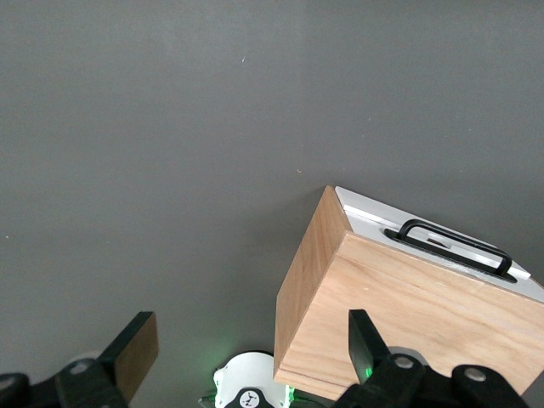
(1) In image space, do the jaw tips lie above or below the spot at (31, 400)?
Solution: above
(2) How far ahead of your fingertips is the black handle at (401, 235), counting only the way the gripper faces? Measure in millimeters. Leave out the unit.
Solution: 284
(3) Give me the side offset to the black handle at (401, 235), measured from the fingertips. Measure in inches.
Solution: 7.2 to the right
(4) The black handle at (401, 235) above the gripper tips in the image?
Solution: yes
